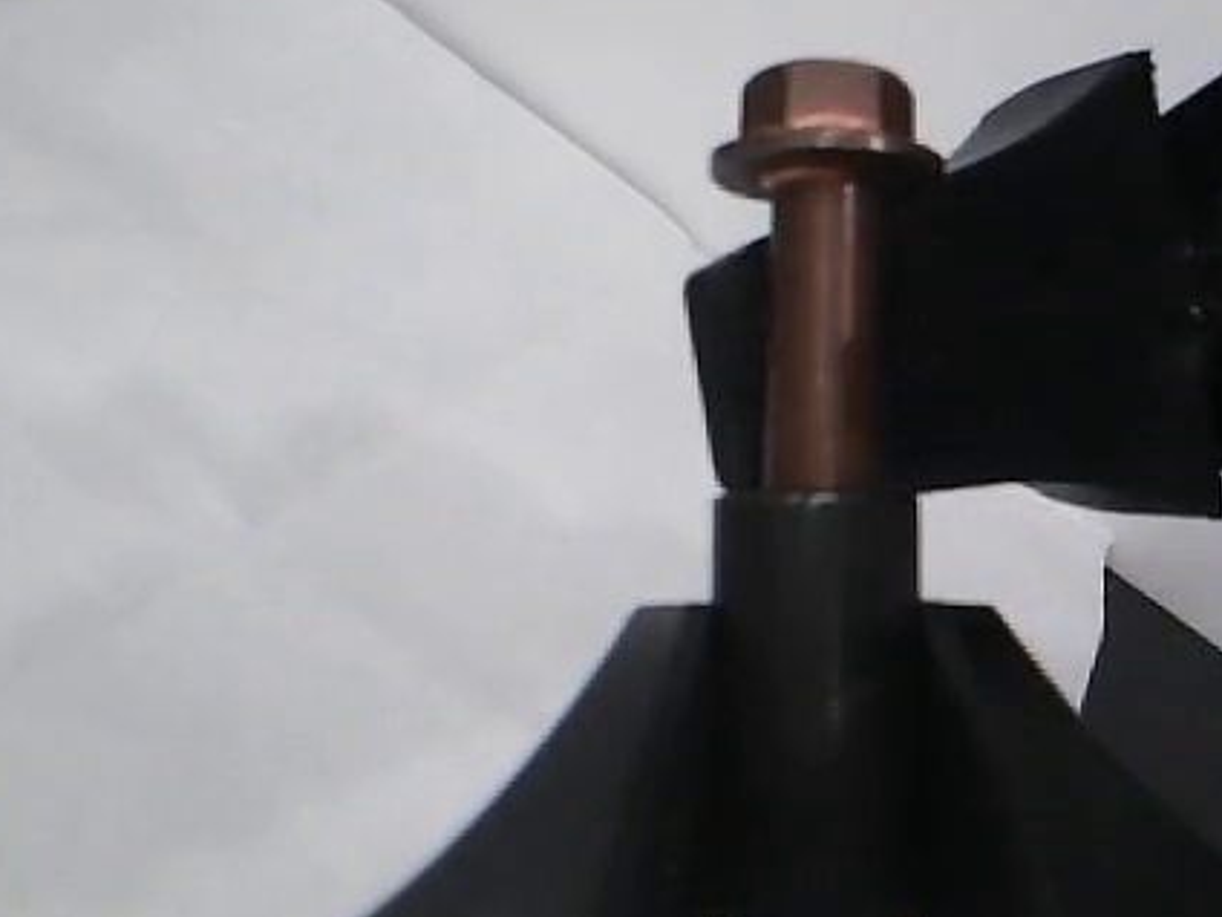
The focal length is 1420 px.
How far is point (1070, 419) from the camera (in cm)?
16.6
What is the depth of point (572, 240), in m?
0.691
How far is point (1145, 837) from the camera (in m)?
0.080
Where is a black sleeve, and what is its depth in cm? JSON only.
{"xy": [819, 702], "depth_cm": 10.5}
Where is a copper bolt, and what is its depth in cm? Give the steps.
Location: (819, 298)
Endpoints: (827, 61), (827, 491)
Apparent size = 491 - 61 = 430 px
True size ≈ 3.5 cm
Depth = focal length × true size / apparent size = 1420 × 3.5 / 430 = 11.6 cm
